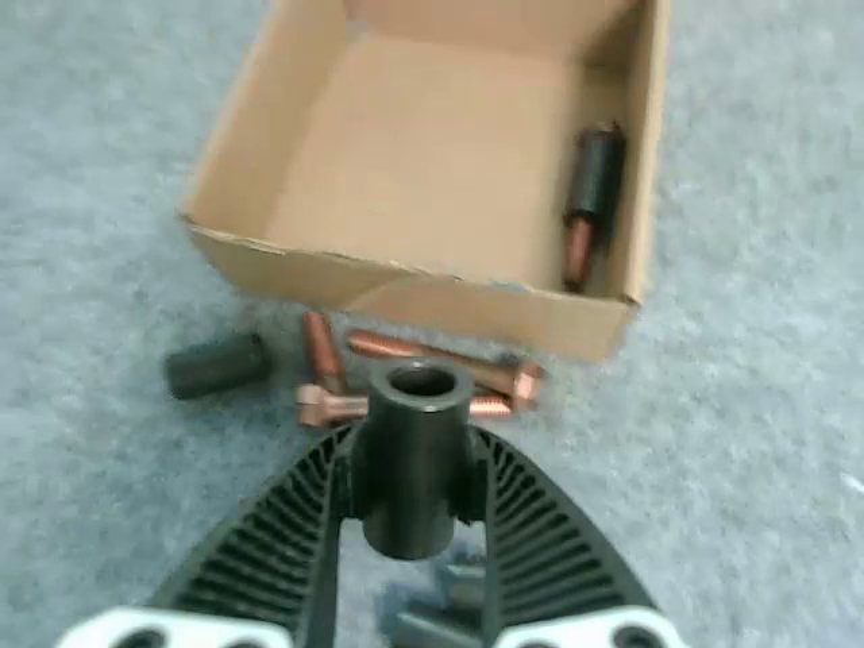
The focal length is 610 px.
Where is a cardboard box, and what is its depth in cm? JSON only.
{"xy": [388, 158], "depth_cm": 27.7}
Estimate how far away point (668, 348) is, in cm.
23.5
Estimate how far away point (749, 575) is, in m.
0.200
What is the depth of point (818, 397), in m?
0.225
